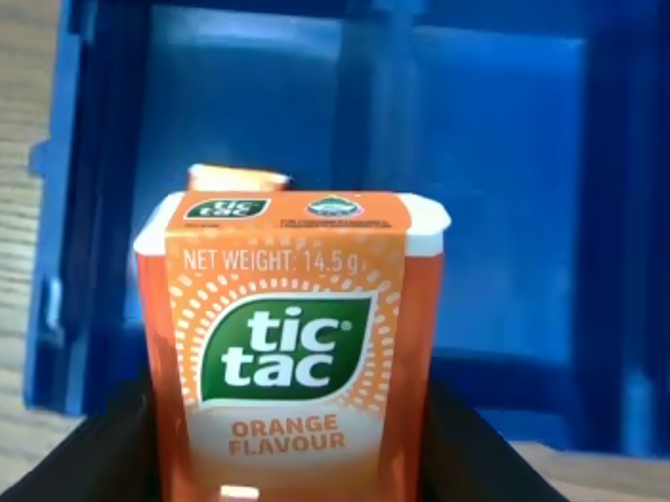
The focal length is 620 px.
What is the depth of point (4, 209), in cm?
26.2
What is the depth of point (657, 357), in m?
0.204
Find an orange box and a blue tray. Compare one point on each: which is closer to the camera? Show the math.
Orange box: pixel (287, 277), depth: about 7.3 cm
Blue tray: pixel (615, 86), depth: about 25.4 cm
Compare the depths: 7.3 < 25.4
Answer: orange box
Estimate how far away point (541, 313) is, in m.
0.263
